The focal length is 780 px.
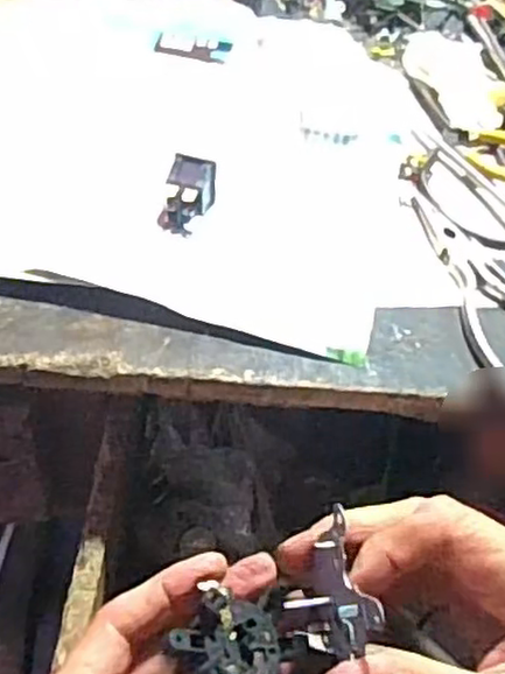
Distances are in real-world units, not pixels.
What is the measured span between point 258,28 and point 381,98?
12.1 cm

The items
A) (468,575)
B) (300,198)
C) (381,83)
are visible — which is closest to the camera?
(468,575)

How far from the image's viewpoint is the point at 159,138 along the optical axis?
1.609ft

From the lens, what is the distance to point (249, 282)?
0.413m

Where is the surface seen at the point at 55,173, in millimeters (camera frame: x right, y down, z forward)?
(-118, -99, 461)

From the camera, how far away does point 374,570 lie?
28.5 centimetres

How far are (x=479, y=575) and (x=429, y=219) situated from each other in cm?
24.0

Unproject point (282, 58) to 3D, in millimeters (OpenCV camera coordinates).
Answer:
(22, -203, 559)

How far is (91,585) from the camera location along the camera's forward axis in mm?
398

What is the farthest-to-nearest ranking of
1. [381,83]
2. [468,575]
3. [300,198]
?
1. [381,83]
2. [300,198]
3. [468,575]

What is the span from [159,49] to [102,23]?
0.053m

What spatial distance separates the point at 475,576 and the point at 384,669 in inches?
1.72

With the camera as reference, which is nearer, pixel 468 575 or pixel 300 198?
pixel 468 575

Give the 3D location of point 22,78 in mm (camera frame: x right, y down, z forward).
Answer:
(-157, -177, 521)

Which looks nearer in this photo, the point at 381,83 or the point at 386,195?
the point at 386,195

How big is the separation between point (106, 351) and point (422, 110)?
28.3 cm

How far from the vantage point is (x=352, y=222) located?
0.463 m

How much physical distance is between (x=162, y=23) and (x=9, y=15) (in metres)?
0.117

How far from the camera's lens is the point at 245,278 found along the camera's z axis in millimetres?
416

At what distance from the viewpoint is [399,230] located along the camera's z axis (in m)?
0.456

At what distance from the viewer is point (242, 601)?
0.311 metres

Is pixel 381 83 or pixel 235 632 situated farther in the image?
pixel 381 83

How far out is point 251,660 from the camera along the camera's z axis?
0.300 m
